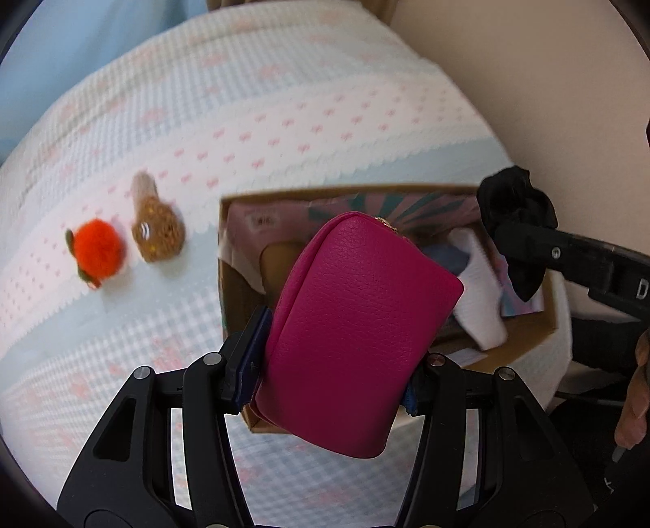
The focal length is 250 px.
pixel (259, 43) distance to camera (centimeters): 33.2
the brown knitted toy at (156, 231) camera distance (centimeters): 21.9
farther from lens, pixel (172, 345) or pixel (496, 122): pixel (496, 122)
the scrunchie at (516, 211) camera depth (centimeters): 9.4
